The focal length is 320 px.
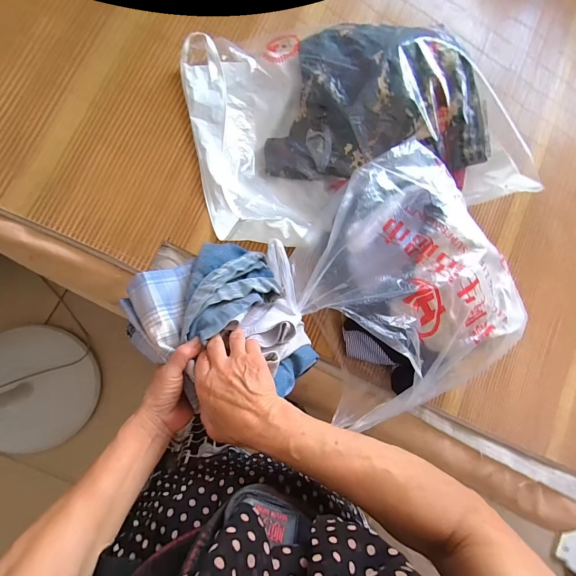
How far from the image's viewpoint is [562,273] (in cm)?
75.9

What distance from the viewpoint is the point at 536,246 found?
736 millimetres

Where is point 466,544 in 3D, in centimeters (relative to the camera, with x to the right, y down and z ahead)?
(13.2, 19.0, 23.4)

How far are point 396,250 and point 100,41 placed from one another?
0.648 meters

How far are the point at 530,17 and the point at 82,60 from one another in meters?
1.038

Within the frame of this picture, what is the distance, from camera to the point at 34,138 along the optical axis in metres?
0.539

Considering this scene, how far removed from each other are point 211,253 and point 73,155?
0.348 metres

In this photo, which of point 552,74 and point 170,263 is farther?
point 552,74

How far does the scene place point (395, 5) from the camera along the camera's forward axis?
2.329 feet

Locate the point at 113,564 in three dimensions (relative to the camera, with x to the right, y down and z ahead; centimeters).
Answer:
(-15.1, 23.9, 27.2)

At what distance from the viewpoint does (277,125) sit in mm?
626

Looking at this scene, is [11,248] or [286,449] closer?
[286,449]

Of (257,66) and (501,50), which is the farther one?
(501,50)

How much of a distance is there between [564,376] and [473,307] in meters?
0.502

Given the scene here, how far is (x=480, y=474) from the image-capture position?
2.252 ft

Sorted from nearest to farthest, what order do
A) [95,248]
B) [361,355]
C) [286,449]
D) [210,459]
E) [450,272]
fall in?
[286,449], [210,459], [450,272], [95,248], [361,355]

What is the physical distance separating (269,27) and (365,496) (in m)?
0.815

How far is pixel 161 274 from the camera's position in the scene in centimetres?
40.7

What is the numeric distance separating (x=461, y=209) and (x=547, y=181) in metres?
0.484

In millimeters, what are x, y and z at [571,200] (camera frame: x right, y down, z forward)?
(691, -213, 769)

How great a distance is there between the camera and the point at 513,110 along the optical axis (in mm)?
772

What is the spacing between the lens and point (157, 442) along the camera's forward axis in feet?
1.117

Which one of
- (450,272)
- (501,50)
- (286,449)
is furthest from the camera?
(501,50)
